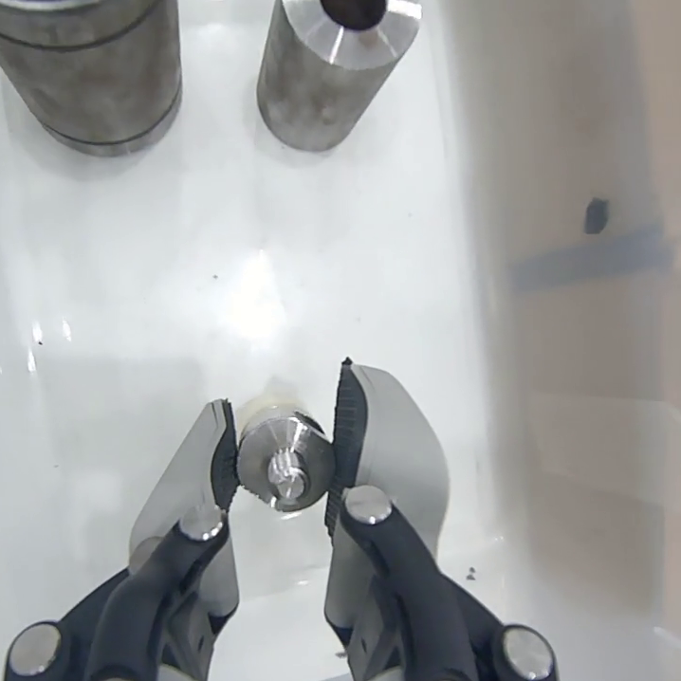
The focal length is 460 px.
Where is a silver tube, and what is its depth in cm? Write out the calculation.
Pixel: (336, 54)
Edge pixels: (270, 25), (403, 55)
Apparent size = sqrt((403 - 270)**2 + (55 - 25)**2) = 136 px
True size ~ 3.6 cm
Depth = focal length * true size / apparent size = 460 * 3.6 / 136 = 12.2 cm
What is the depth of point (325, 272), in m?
0.168
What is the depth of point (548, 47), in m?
0.129
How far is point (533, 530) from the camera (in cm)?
18.1
